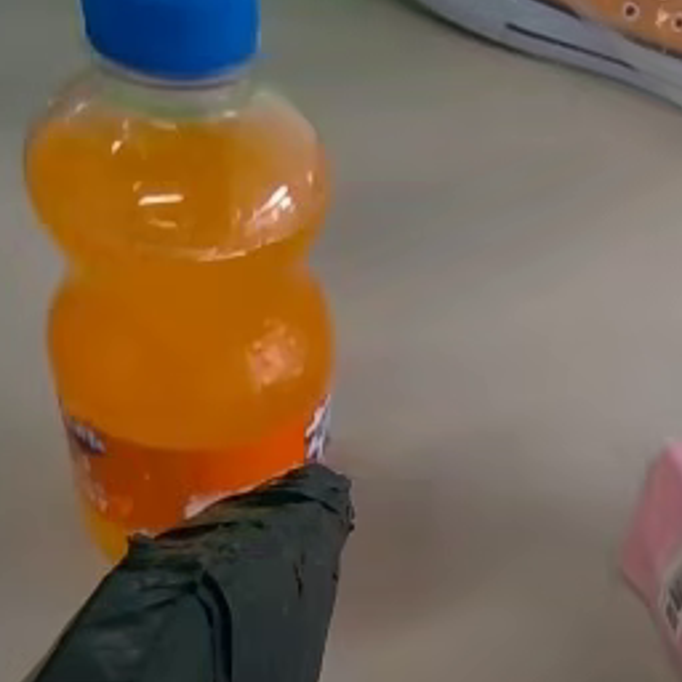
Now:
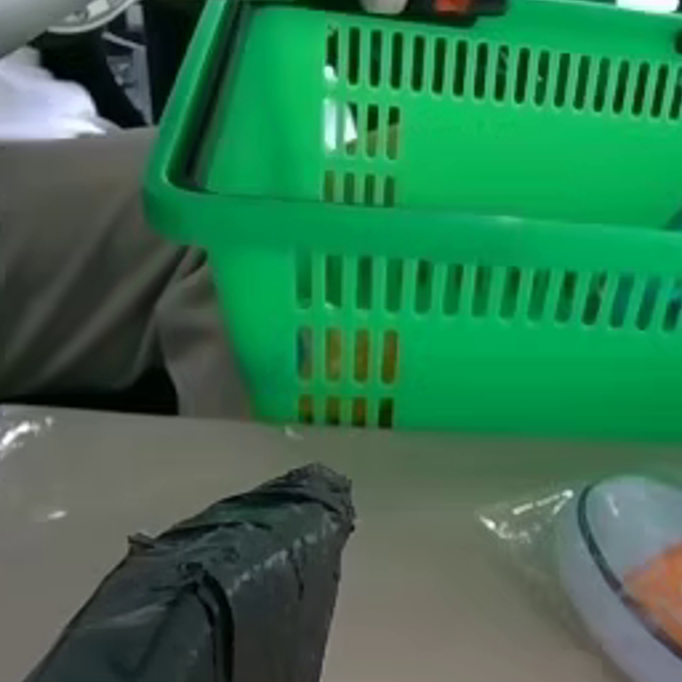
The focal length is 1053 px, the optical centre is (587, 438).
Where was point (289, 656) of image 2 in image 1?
on the gripper
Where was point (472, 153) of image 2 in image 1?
out of view
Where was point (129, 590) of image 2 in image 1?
on the gripper
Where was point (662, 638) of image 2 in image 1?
out of view
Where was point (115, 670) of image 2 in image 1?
on the gripper
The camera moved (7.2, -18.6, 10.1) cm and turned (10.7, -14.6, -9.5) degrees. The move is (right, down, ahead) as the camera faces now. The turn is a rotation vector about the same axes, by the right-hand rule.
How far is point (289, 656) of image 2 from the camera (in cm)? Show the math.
Match in image 1: it moves with the camera, so can't triangulate
Depth ≈ 8.5 cm
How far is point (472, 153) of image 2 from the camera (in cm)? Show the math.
Match in image 1: out of view, so can't triangulate
Depth ≈ 66.7 cm
